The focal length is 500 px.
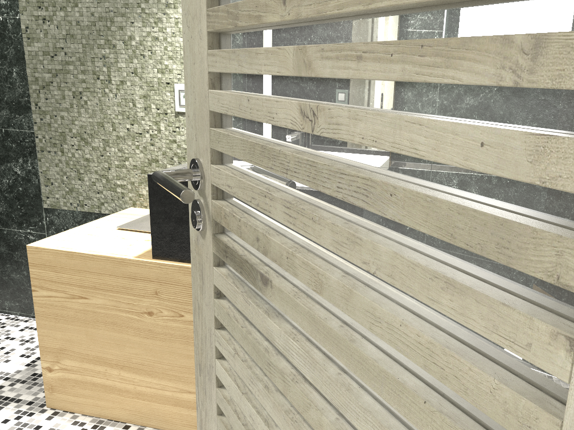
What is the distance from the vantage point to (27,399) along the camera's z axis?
2.36 metres

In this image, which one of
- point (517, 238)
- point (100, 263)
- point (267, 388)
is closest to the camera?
point (517, 238)

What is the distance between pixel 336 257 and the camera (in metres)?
0.61

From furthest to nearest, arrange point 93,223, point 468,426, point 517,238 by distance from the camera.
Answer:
point 93,223 > point 468,426 > point 517,238

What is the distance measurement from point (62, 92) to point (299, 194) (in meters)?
2.33

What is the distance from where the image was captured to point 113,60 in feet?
8.24

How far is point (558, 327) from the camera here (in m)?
0.32

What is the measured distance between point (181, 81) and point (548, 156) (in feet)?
7.49

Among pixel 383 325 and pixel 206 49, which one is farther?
pixel 206 49

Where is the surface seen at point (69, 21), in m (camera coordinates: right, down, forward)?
(-1.02, -0.92, 2.53)

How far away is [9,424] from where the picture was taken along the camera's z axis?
2203 millimetres

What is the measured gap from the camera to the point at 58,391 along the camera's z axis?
7.39 feet

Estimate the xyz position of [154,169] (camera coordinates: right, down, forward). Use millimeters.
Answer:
(-647, -227, 2585)

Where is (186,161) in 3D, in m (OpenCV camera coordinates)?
(-0.48, -0.26, 2.52)

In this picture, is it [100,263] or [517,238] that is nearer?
[517,238]

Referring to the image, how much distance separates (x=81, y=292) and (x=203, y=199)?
130 centimetres

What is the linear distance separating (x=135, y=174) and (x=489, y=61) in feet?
8.05

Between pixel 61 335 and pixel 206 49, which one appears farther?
pixel 61 335

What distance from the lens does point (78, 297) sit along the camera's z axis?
2.09 metres

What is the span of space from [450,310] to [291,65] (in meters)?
0.36

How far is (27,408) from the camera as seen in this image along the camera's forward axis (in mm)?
2303

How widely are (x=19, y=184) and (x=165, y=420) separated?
1.56 m

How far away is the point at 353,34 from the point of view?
1.74 feet
